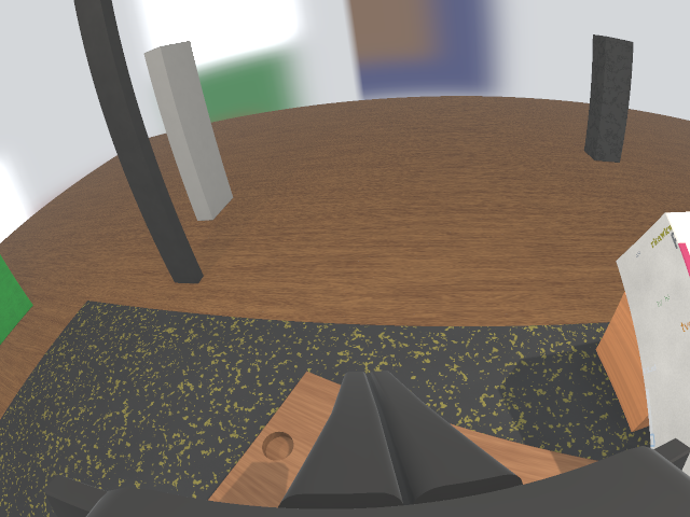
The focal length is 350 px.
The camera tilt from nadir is 54 degrees.
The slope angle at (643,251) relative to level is 90 degrees.
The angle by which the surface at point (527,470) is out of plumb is 90 degrees.
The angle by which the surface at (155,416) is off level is 0 degrees.
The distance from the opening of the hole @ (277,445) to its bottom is 0.7 cm.
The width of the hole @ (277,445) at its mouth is 1.9 cm.
